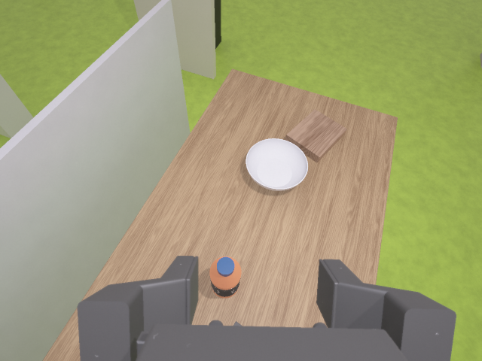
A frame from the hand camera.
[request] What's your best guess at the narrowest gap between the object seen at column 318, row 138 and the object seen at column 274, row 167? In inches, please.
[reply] ~1.3 inches
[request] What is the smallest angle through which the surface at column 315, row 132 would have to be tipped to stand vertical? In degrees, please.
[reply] ~90°
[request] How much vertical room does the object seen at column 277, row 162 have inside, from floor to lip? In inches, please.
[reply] ~1.6 inches
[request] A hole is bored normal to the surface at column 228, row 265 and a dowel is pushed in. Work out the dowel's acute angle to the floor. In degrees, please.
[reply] ~90°
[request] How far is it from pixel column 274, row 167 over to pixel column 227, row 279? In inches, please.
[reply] ~13.5 inches
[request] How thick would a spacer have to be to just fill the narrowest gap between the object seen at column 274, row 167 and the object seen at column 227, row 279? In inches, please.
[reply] ~7.7 inches
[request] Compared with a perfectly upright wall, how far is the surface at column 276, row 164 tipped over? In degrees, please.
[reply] ~90°
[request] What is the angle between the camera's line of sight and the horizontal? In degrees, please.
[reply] ~58°
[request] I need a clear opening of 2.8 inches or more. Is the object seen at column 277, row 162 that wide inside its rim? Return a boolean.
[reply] true
